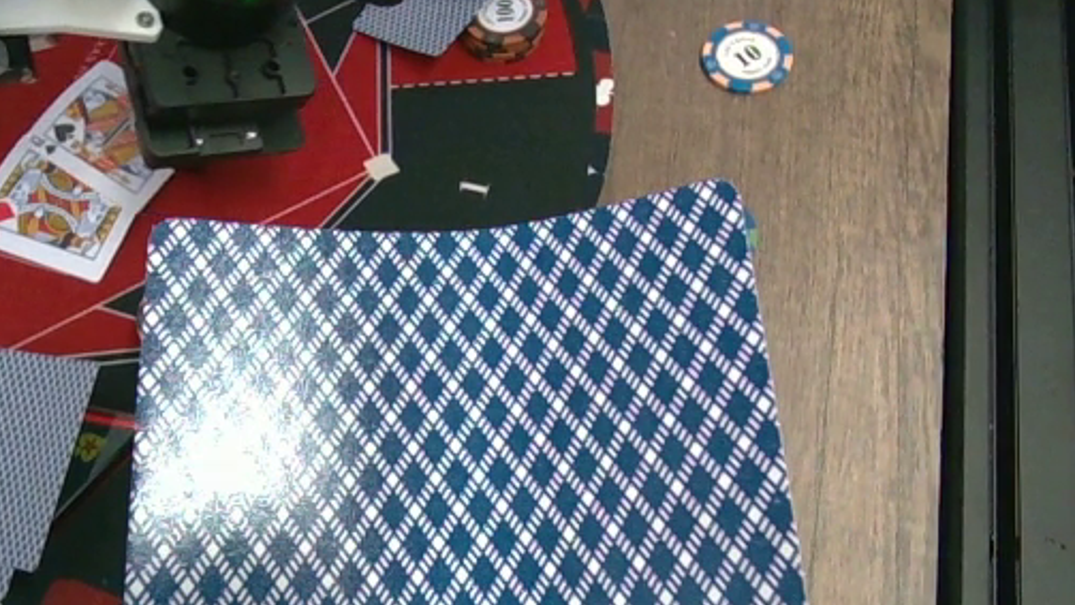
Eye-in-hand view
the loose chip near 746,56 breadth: 4.1 centimetres
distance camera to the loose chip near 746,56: 38.3 centimetres
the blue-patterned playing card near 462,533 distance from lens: 7.3 centimetres
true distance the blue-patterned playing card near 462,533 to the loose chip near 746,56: 36.7 centimetres
